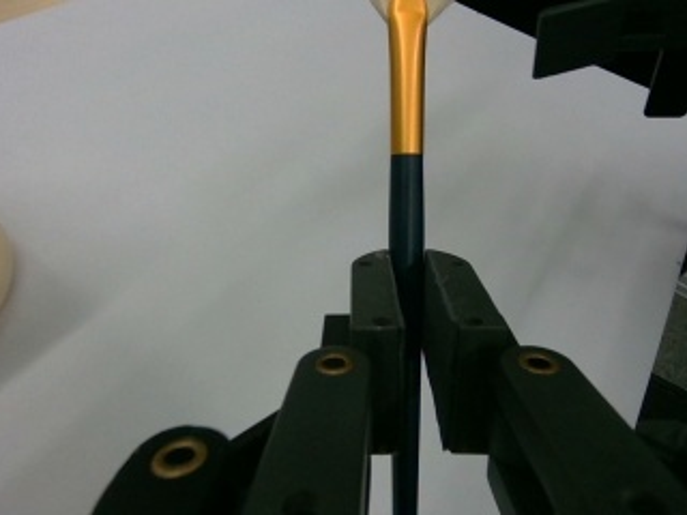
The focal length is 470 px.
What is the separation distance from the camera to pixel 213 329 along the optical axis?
239 millimetres

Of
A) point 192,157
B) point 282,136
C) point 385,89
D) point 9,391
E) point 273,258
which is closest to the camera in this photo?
point 9,391

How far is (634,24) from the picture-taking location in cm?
17.0

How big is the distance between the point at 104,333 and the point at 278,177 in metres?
0.138

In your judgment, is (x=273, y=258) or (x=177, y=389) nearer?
(x=177, y=389)

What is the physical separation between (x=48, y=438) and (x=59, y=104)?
225 millimetres

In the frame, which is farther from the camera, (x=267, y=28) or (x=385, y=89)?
(x=267, y=28)

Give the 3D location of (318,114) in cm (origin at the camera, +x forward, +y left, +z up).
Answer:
(35.0, 1.8, 10.7)

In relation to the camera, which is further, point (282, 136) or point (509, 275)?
point (282, 136)

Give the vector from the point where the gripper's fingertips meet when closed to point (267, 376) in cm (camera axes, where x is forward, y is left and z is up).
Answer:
(11.5, 5.3, -5.0)

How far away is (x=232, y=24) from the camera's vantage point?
40.6cm

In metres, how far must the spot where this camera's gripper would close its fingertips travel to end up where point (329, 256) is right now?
0.164

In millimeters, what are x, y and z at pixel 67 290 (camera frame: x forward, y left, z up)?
(241, 139, -17)

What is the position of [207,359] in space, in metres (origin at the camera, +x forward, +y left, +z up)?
(0.229, 0.066, -0.049)

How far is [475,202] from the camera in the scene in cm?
31.6

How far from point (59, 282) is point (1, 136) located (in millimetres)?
122

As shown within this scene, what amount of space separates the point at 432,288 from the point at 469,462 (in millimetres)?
162

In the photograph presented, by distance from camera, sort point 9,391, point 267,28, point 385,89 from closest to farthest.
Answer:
point 9,391 → point 385,89 → point 267,28

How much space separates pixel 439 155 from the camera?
340 millimetres

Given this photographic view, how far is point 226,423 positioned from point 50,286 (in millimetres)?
116

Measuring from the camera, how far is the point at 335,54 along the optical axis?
15.72 inches

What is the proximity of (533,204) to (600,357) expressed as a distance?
0.379 feet

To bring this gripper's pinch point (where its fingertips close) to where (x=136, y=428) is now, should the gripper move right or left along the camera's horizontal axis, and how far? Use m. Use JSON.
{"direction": "left", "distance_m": 0.106}

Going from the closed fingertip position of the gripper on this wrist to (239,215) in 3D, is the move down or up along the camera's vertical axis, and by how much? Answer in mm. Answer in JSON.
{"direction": "up", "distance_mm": 33}

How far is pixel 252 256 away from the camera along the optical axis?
26.8 cm

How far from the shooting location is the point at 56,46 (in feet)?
1.172

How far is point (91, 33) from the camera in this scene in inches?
14.68
